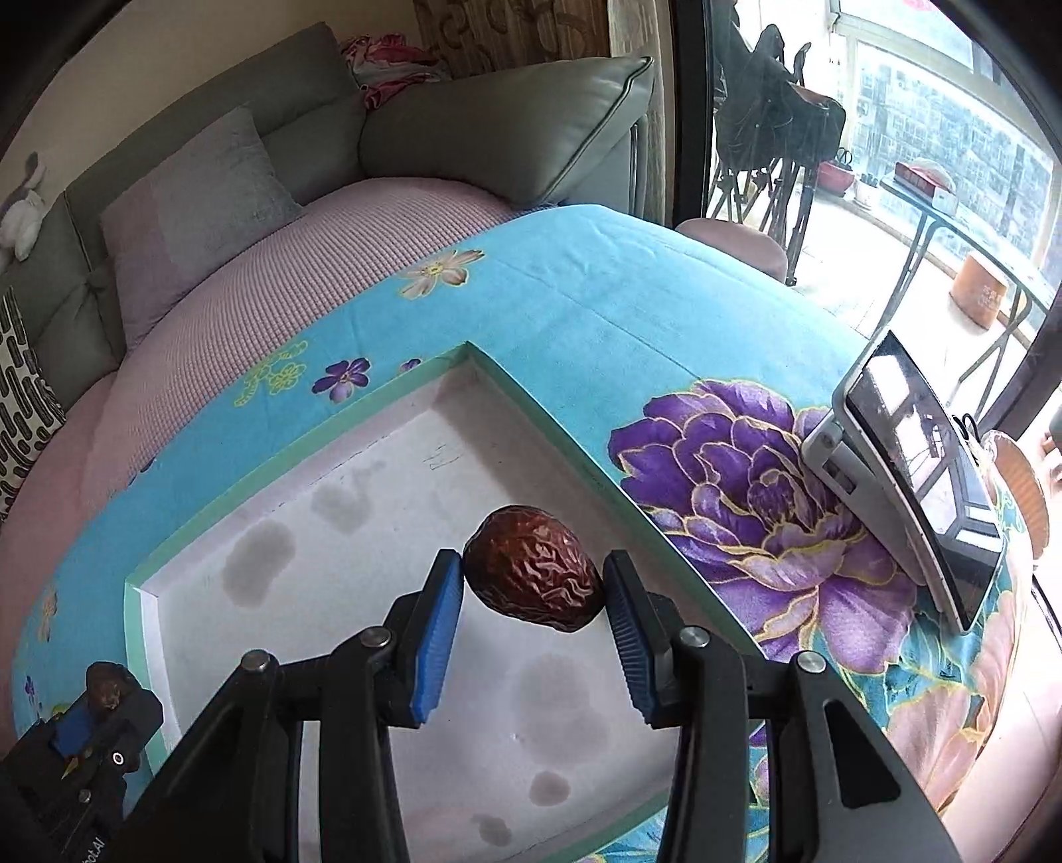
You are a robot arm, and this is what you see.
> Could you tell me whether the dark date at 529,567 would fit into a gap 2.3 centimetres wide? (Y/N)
N
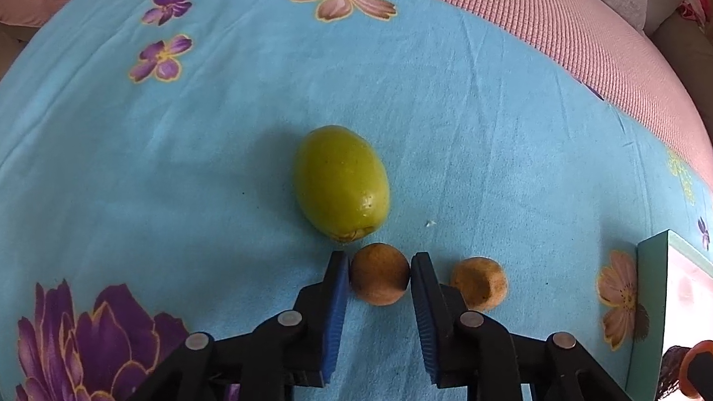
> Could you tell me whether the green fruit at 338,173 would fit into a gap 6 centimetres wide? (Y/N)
Y
